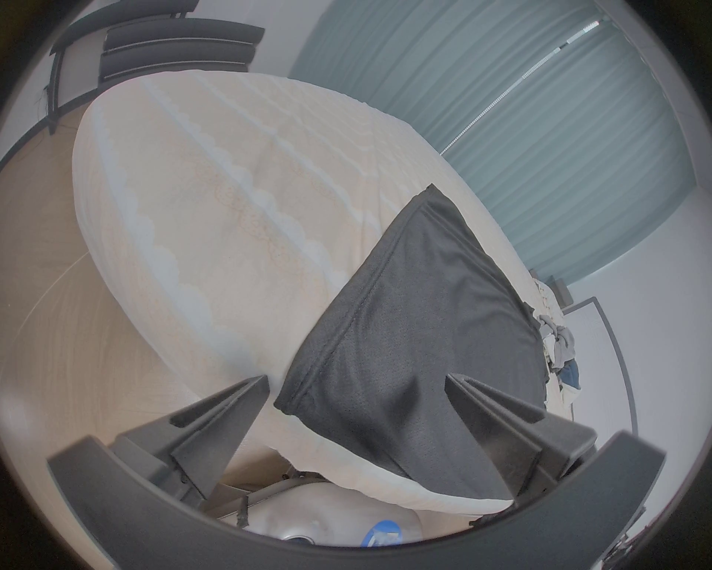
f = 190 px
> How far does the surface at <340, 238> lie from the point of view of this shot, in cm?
Maybe 14.8 cm.
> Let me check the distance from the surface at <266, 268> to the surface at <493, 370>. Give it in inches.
10.7 in
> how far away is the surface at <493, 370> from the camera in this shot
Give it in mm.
Somewhere near 198 mm.
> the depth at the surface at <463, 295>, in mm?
I'd say 218 mm.
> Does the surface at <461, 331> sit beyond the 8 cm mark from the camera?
Yes
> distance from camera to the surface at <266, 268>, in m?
It's 0.103 m away.
